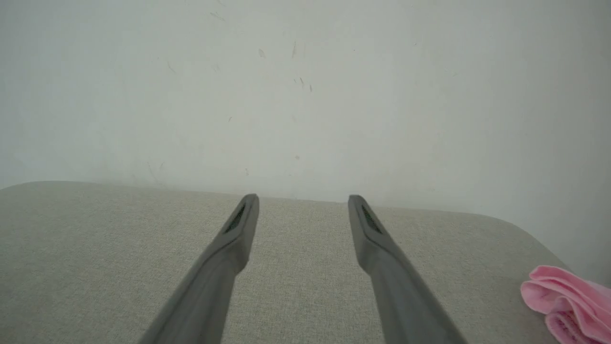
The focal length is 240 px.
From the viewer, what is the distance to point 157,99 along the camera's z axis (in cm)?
53.4

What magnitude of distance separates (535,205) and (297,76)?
61.0 cm

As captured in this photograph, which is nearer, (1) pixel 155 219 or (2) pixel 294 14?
(1) pixel 155 219

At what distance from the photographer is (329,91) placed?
1.558ft

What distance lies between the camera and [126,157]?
61.8 cm

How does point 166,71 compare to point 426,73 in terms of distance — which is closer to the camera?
point 426,73

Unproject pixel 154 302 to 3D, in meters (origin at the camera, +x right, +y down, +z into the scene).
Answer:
(-0.147, 0.130, 0.231)

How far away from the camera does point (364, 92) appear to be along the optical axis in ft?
1.53

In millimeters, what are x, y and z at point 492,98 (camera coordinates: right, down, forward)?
(363, -140, 437)

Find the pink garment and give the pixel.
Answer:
(568, 299)

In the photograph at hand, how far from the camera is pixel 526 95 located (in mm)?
426

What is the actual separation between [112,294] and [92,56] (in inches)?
21.59

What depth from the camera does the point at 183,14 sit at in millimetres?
450

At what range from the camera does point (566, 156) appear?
1.522 ft

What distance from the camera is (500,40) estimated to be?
0.40 m

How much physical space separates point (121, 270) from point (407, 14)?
565 millimetres

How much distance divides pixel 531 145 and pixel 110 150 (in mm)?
990

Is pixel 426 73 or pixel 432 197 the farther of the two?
pixel 432 197
